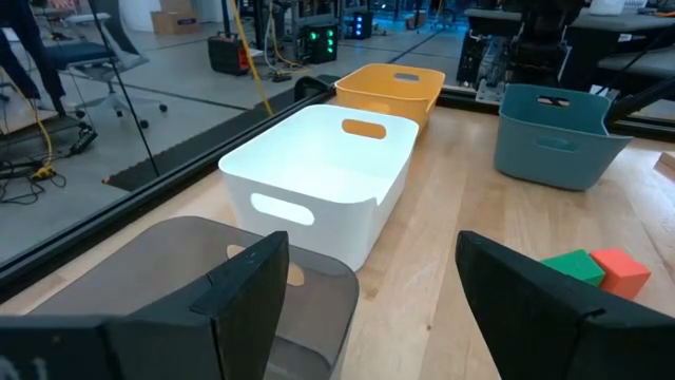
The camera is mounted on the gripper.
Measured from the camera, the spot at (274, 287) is 8.9 centimetres away.
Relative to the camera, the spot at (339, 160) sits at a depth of 44.4 centimetres.
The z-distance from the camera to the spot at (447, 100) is 69.3 centimetres.
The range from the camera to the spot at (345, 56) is 469.1 centimetres.
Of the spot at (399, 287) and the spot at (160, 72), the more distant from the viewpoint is the spot at (160, 72).
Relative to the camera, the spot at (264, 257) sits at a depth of 8.6 centimetres.
